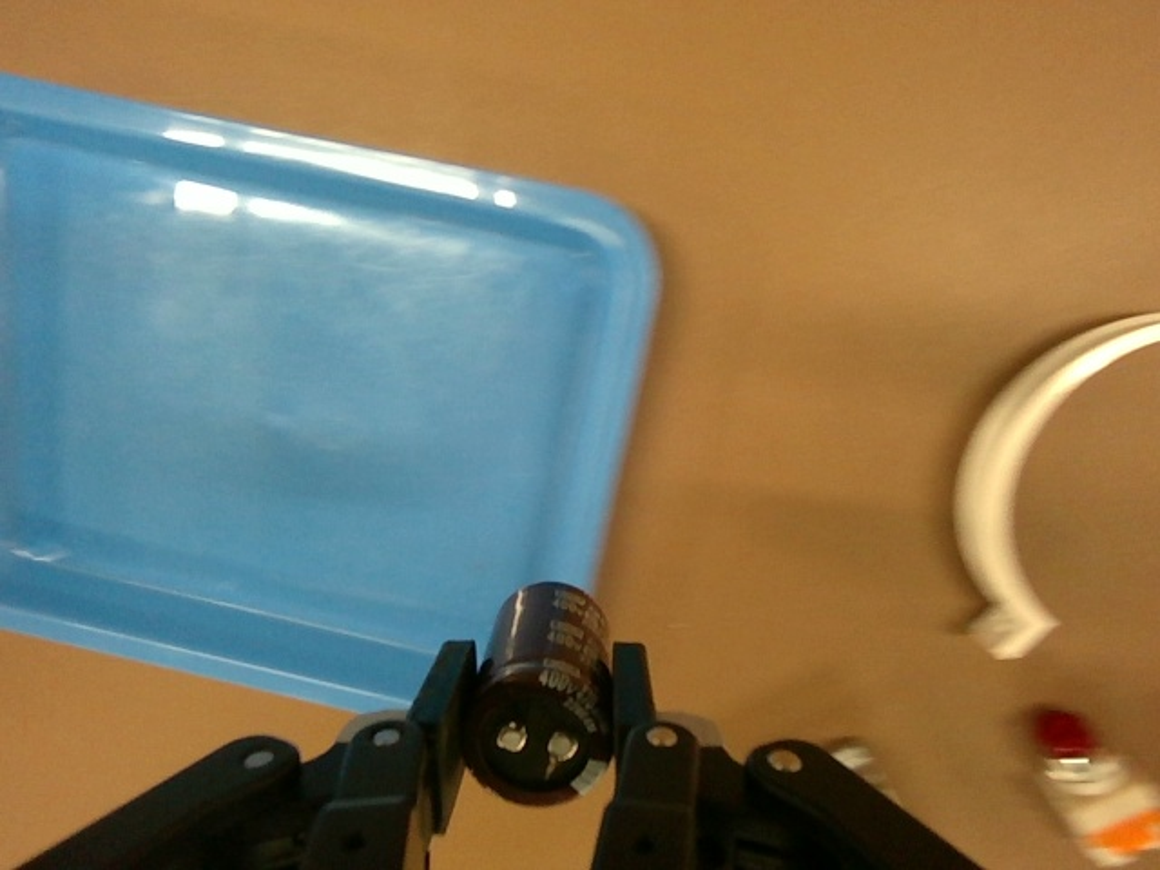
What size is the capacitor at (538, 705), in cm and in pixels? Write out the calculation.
Actual size ≈ 4.8 cm
Endpoints: (538, 584), (538, 800)
Size in the image = 800 − 584 = 216 px
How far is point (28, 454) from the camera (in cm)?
35.8
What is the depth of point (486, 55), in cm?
29.8
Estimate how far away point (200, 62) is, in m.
0.307
